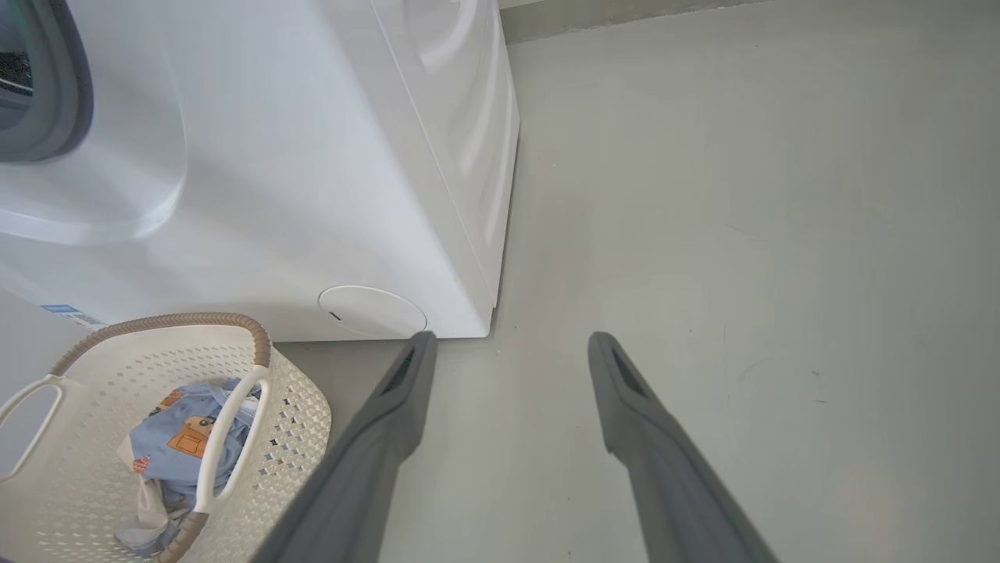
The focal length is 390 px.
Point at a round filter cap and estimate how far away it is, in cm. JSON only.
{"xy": [373, 312], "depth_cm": 38.6}
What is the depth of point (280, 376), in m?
0.333
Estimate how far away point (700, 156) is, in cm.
49.4
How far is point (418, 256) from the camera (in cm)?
30.3
